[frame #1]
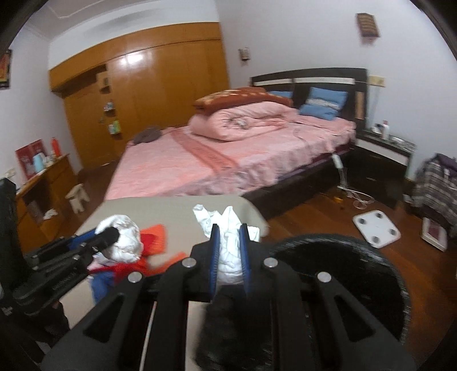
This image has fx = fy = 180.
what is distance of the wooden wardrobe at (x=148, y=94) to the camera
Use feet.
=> 8.6
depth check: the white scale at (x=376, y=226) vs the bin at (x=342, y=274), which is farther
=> white scale
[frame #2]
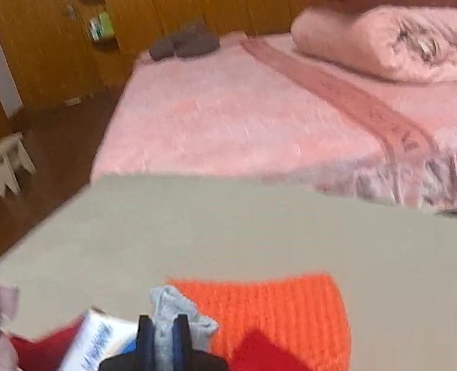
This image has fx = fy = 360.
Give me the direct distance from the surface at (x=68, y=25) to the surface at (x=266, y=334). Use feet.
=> 12.3
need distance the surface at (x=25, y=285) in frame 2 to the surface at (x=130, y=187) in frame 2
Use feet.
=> 0.7
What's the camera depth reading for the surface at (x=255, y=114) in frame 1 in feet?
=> 3.8
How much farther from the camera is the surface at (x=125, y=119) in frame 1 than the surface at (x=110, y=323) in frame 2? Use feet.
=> 7.8
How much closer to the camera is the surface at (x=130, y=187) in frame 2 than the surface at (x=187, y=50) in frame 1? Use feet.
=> 6.6
